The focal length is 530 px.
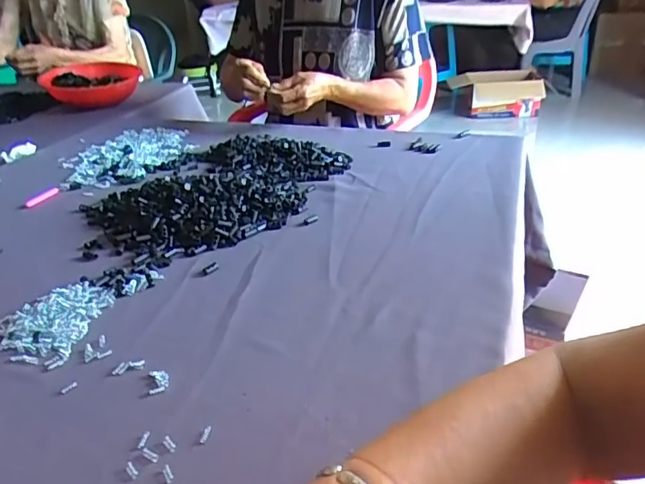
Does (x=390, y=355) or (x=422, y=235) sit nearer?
(x=390, y=355)

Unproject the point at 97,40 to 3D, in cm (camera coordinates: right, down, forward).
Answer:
(-63.4, -57.0, 150.2)

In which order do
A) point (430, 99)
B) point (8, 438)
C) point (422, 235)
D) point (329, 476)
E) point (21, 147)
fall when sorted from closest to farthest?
point (329, 476)
point (8, 438)
point (422, 235)
point (21, 147)
point (430, 99)

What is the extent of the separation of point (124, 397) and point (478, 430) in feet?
0.99

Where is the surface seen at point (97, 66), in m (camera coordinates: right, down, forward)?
(-0.566, -0.443, 1.339)

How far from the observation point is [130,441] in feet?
1.34

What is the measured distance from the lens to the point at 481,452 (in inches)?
11.08

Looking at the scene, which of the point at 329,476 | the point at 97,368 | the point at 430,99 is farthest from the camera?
the point at 430,99

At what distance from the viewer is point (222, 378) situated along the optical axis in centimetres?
45.7

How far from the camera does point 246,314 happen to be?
53.9 cm

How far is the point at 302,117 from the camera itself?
107.5 centimetres

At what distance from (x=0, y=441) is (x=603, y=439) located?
42.6 cm

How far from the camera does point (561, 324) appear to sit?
3.961 ft

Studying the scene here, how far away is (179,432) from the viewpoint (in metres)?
0.41

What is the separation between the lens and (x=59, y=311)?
546mm

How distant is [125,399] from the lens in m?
0.45

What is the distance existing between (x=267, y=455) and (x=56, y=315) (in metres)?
0.28

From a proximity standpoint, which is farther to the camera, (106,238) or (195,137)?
(195,137)

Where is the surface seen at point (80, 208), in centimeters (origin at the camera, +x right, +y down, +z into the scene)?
(-35.4, -4.9, 77.8)

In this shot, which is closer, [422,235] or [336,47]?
[422,235]

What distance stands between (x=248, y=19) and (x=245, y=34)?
0.096ft

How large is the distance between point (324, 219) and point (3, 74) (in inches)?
43.53

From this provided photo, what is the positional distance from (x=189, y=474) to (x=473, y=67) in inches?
107.98
